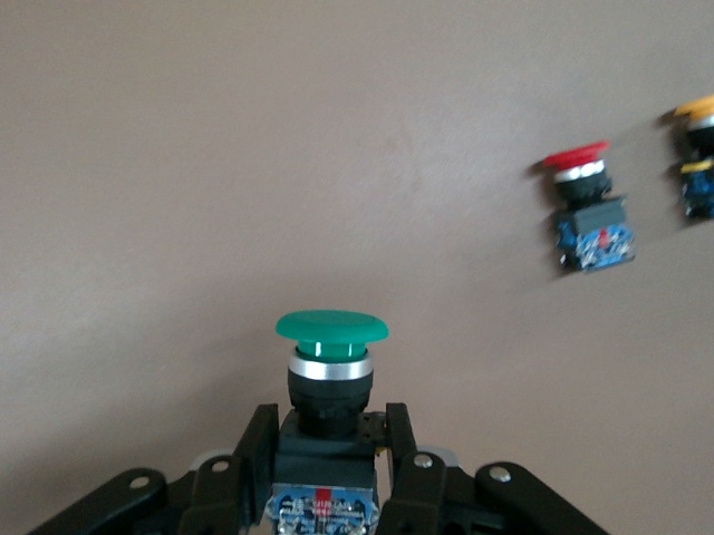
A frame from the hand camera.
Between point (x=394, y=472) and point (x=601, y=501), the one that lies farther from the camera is point (x=601, y=501).
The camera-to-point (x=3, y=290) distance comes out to 11.0 in.
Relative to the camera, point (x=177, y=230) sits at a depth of 11.1 in.
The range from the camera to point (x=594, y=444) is 12.0 in.
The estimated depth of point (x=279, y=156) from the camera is 11.1 in.
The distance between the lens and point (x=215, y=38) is 10.8 in.
